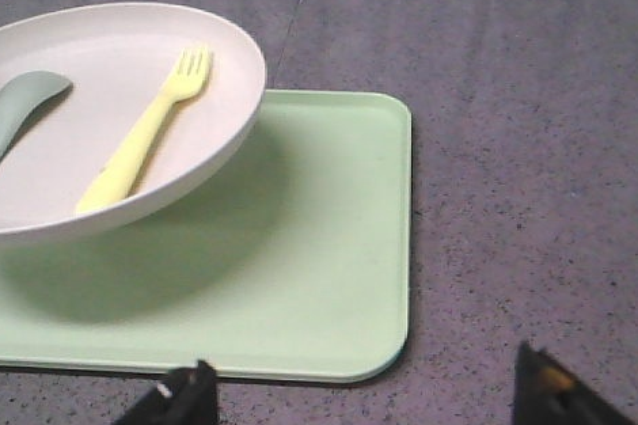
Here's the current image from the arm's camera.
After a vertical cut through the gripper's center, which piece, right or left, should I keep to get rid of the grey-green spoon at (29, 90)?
Right.

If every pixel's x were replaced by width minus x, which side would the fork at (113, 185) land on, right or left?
Right.

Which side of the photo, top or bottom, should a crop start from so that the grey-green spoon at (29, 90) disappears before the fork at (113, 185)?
Top.

